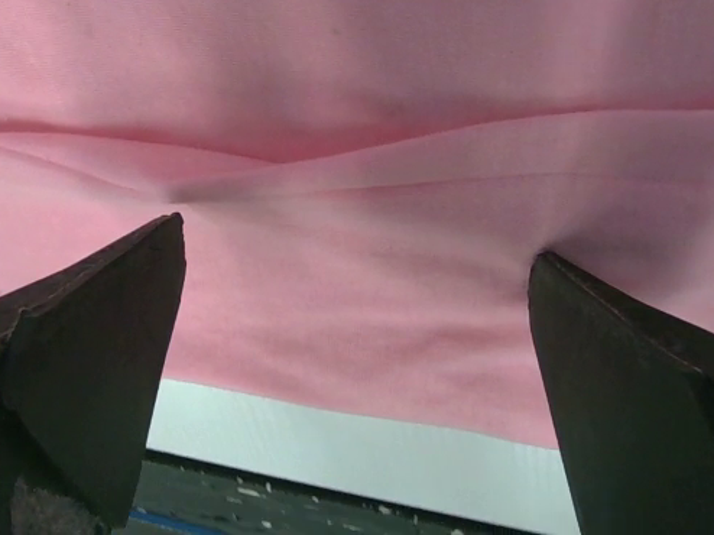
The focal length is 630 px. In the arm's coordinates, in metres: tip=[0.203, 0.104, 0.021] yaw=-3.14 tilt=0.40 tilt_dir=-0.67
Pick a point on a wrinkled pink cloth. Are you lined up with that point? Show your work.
Wrinkled pink cloth: at (442, 57)
Spot straight below the gripper: (367, 227)
Offset right in the image: about 0.016 m
Offset up in the image: about 0.050 m
Image right, in the arm's axes = (cos(yaw), sin(yaw)) = (cos(-3.14), sin(-3.14)) = (-1.000, -0.002)
Image up, in the arm's axes = (-sin(yaw), cos(yaw)) = (0.002, -1.000)
Move = offset right * image right + offset up * image up = 0.016 * (-1.000, -0.002) + 0.050 * (0.002, -1.000) = (-0.016, -0.050) m
New position = tip + move = (0.203, 0.104) + (-0.016, -0.050) = (0.187, 0.054) m
Length of the move = sqrt((-0.016)^2 + (-0.050)^2) = 0.052 m
Lined up (within 0.02 m)? 0.052 >= 0.02, so no
